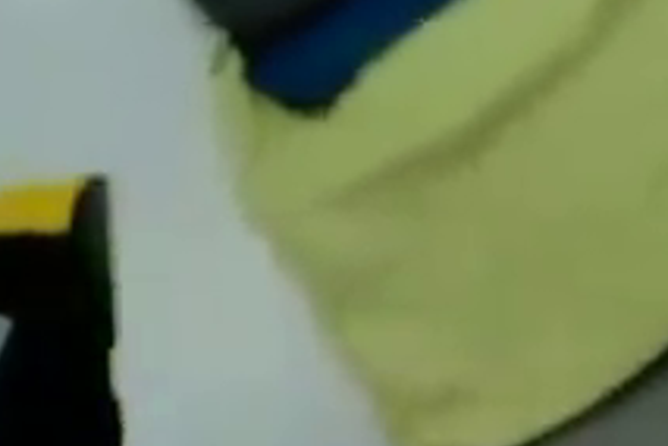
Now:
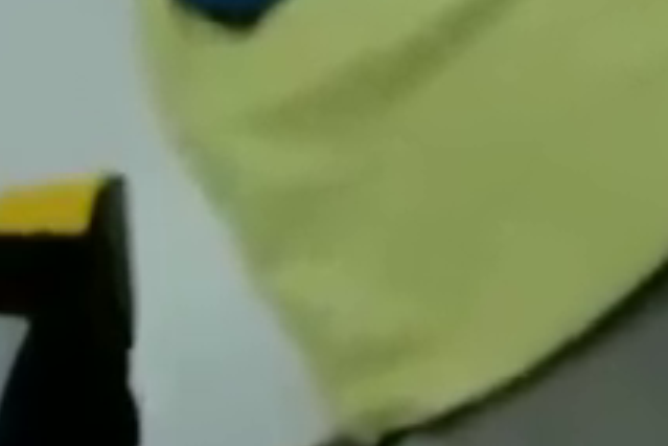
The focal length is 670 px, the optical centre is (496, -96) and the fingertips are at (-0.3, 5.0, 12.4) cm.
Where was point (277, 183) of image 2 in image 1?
[343, 256]
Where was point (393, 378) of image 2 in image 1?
[449, 425]
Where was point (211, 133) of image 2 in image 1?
[283, 211]
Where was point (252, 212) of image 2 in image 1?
[320, 282]
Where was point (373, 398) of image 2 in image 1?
[431, 443]
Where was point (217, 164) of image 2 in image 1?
[289, 240]
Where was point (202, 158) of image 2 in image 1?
[274, 234]
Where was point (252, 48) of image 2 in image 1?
[322, 133]
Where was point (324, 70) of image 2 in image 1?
[388, 152]
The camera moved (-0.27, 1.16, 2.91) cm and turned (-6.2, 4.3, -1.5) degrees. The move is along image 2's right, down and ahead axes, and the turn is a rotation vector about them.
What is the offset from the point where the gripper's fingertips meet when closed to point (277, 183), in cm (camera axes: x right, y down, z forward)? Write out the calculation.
In image 1: (343, 256)
Lens distortion: too large to triangulate
Estimated depth ≈ 23.4 cm
Right of the camera ≈ -8.5 cm
Down from the camera ≈ 10.8 cm
Offset = (right, down, depth) − fingertips = (-8.5, 10.8, 23.4) − (-0.3, 5.0, 12.4) = (-8.2, 5.8, 11.0) cm
Would the fingertips close on that exact spot? no
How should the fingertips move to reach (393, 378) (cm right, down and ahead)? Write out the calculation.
In image 1: (449, 425)
Lens distortion: too large to triangulate
Estimated depth ≈ 18.6 cm
Right of the camera ≈ -3.5 cm
Down from the camera ≈ 16.3 cm
Offset = (right, down, depth) − fingertips = (-3.5, 16.3, 18.6) − (-0.3, 5.0, 12.4) = (-3.2, 11.3, 6.2) cm
Would the fingertips close on that exact spot? no
